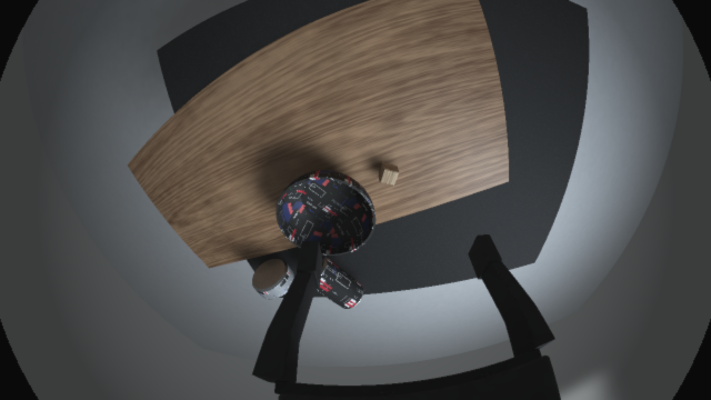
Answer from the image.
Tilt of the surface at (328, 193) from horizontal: 0 deg
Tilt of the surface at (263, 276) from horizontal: 90 deg
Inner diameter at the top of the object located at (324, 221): 135 mm
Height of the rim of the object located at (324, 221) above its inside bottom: 53 mm
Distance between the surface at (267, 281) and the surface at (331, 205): 199 mm
